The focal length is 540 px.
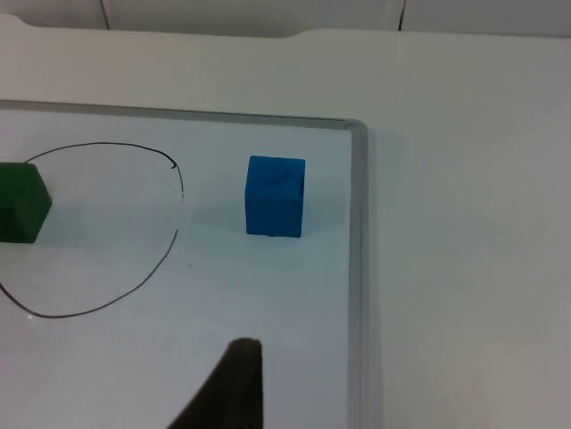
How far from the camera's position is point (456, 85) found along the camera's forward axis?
635mm

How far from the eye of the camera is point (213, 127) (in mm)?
576

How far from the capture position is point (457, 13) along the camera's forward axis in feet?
2.327

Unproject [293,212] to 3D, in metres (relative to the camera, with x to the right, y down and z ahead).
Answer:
(0.007, -0.015, 0.453)

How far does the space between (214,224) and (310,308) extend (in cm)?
12.2

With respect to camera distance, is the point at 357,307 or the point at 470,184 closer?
the point at 357,307

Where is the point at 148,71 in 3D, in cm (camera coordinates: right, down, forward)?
(-16.1, -18.8, 64.9)

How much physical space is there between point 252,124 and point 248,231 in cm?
15.3

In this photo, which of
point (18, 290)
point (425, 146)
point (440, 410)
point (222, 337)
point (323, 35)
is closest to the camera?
point (440, 410)

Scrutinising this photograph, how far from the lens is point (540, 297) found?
1.452 ft

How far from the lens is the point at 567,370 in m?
0.400

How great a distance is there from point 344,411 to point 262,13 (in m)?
0.542

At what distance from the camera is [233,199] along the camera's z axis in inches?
19.99

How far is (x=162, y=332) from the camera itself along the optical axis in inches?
16.35

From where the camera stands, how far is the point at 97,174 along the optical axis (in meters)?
0.528

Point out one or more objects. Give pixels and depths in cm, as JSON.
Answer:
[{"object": "blue cube", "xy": [274, 196], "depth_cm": 44.3}]

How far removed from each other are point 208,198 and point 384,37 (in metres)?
0.353
